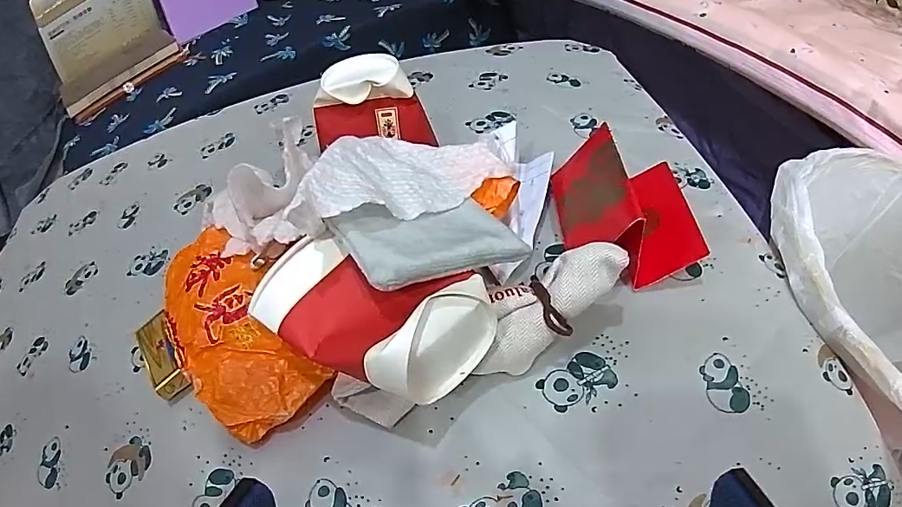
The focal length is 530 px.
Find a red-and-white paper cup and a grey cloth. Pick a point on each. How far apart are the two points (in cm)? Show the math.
Red-and-white paper cup: at (417, 339), depth ≈ 19.3 cm
Grey cloth: at (398, 253), depth ≈ 20.5 cm
Offset in the image plane ≈ 3.4 cm
Depth offset = 20.5 - 19.3 = 1.2 cm
Straight-line distance = √(offset in the image plane² + depth offset²) = √(3.4² + 1.2²) = 3.6 cm
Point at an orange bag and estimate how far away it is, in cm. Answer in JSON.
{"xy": [253, 381], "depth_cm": 23.8}
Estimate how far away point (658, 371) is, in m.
0.248
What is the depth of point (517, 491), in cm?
22.0
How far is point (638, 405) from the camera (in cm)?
23.8
